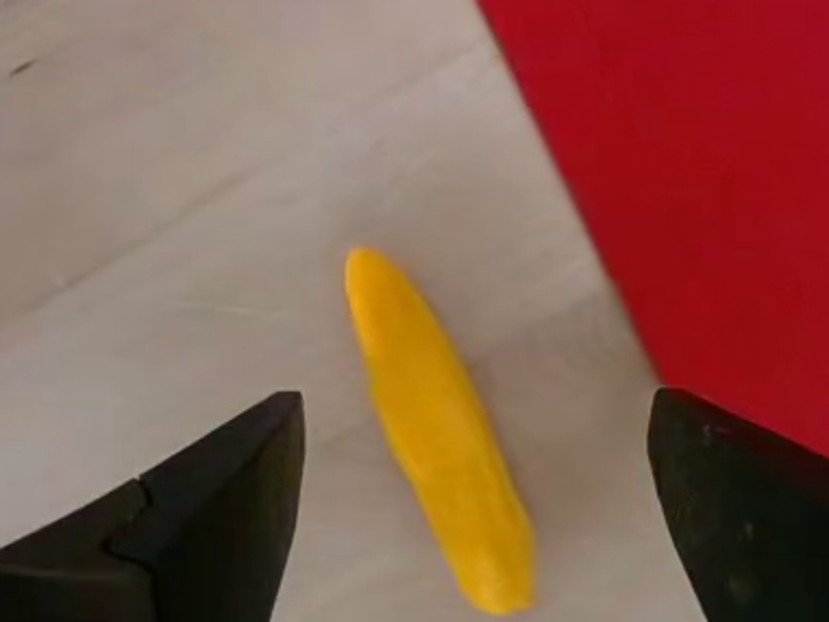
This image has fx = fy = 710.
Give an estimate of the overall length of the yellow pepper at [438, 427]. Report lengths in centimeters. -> I'd put the yellow pepper at [438, 427] at 6.4 centimeters.
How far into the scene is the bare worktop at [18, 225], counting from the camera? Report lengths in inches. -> 4.2 inches from the camera.
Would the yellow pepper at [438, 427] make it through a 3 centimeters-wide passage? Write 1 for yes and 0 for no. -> 1
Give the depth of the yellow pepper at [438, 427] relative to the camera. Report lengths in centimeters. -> That's 10.8 centimeters.
